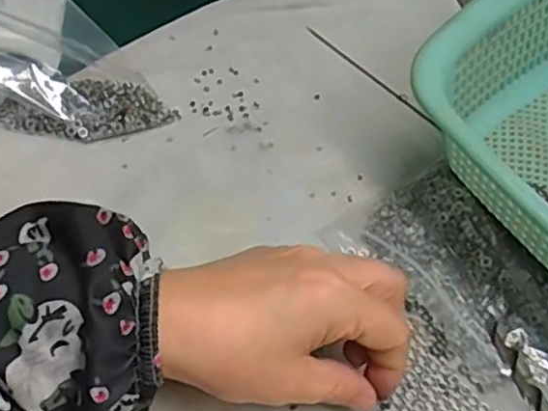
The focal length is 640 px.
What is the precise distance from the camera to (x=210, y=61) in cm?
44.0

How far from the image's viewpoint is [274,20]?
474 millimetres

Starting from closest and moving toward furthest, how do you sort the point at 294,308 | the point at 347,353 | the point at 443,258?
the point at 294,308
the point at 347,353
the point at 443,258

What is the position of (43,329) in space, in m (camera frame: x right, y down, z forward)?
(-0.087, 0.047, 0.236)

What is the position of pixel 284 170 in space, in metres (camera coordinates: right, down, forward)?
(0.006, -0.021, 0.386)

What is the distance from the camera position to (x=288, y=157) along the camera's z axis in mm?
393

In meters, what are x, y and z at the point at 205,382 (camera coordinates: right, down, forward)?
(-0.027, 0.069, 0.246)

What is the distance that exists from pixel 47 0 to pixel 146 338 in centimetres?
32.3

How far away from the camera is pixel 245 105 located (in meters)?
0.417

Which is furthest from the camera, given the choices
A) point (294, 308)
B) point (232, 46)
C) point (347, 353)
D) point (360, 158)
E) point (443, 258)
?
point (232, 46)

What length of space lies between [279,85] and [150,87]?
8.7cm

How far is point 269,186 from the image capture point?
1.237ft

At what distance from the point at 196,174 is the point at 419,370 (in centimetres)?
16.6

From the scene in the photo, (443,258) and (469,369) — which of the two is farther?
(443,258)

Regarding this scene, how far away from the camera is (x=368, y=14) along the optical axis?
1.609 feet

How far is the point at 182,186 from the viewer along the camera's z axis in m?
0.372

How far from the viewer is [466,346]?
1.072 ft

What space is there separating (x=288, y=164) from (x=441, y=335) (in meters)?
0.133

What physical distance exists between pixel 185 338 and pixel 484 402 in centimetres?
15.9

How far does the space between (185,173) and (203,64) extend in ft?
0.315

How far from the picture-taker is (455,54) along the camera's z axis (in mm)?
346

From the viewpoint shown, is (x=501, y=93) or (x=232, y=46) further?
(x=232, y=46)

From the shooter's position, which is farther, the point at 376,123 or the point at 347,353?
the point at 376,123
